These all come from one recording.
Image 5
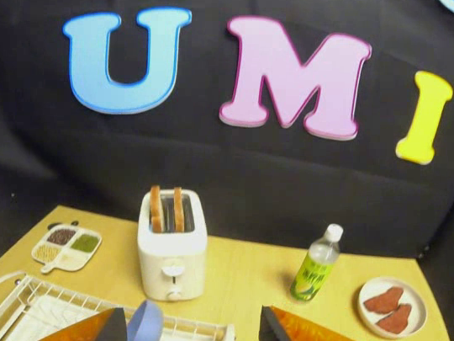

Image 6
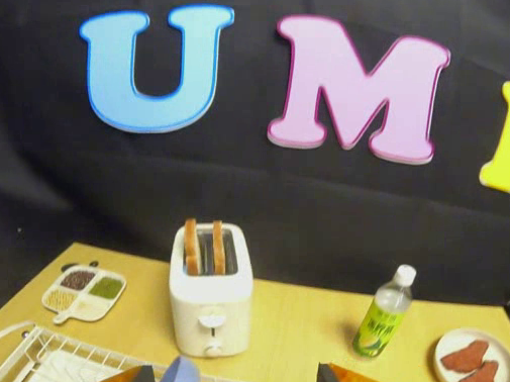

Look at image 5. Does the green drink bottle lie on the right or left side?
right

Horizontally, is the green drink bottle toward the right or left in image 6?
right

